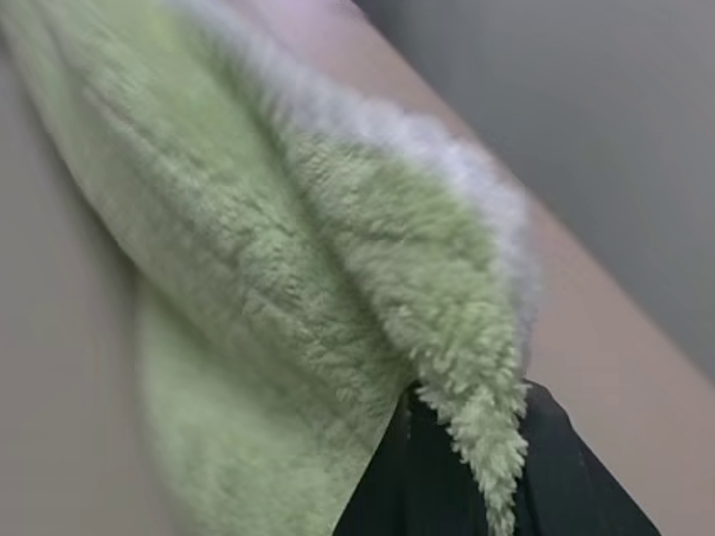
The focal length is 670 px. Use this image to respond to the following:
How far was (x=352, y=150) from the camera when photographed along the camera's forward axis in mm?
92

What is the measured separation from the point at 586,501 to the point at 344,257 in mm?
43

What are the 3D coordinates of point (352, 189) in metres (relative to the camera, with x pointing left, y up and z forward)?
(0.001, 0.010, 0.089)

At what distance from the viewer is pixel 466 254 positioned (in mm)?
79

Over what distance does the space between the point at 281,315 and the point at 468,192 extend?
3.7 cm

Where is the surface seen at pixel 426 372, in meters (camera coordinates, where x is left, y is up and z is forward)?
(-0.008, -0.012, 0.076)

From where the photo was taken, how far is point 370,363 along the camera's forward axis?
93 millimetres

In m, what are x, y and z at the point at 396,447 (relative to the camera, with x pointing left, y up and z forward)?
(-0.004, -0.020, 0.070)

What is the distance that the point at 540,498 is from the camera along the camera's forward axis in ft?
0.213

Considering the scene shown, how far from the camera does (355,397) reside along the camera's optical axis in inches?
3.76

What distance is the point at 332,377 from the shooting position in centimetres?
9.9

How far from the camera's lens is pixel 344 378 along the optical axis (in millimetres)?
97

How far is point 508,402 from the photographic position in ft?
0.236

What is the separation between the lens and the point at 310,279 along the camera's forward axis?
10.0 cm
